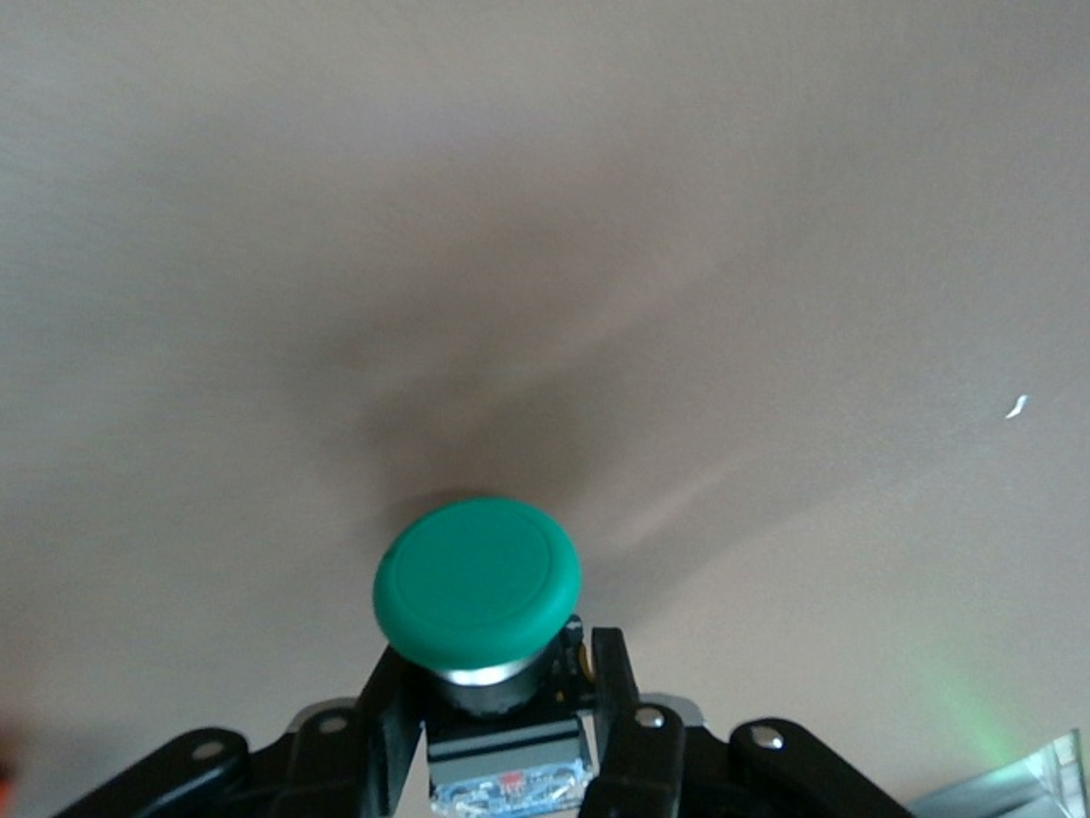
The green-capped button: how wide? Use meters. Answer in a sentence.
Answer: It measures about 0.036 meters.
